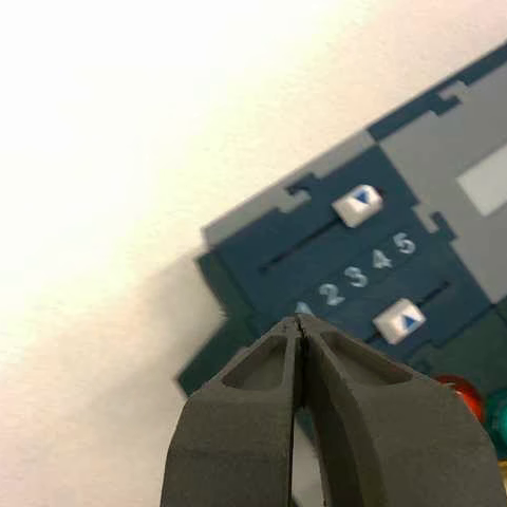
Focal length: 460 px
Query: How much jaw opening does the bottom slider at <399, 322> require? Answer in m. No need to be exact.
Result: 0.02 meters or so.
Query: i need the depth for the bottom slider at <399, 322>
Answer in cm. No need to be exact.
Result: Its depth is about 21 centimeters.
